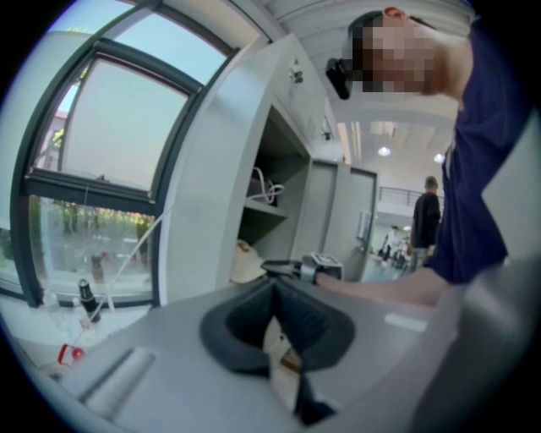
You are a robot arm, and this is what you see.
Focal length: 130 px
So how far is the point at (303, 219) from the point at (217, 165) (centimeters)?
The distance is about 30.6 centimeters.
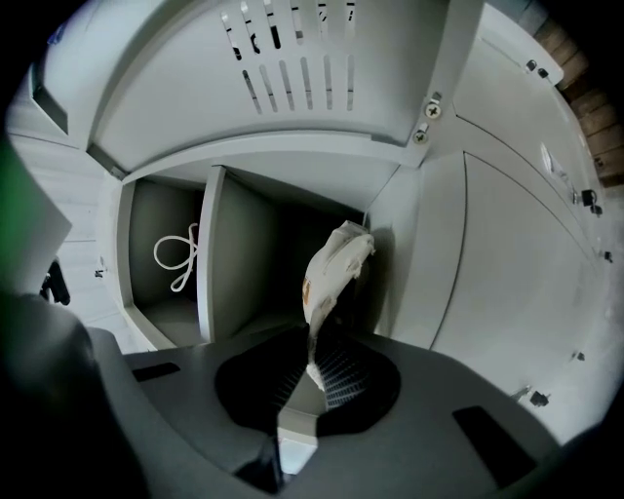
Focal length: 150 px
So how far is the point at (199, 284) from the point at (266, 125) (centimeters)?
The distance is about 19.0 centimeters.
